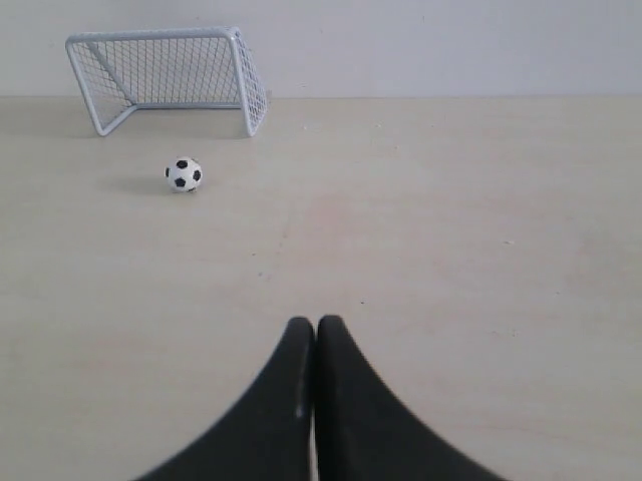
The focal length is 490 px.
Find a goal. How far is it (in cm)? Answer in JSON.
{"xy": [127, 72], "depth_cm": 67.5}
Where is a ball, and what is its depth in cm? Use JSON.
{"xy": [184, 175], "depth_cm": 49.3}
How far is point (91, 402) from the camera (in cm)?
31.1
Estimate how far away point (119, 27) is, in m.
0.69
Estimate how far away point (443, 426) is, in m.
0.28
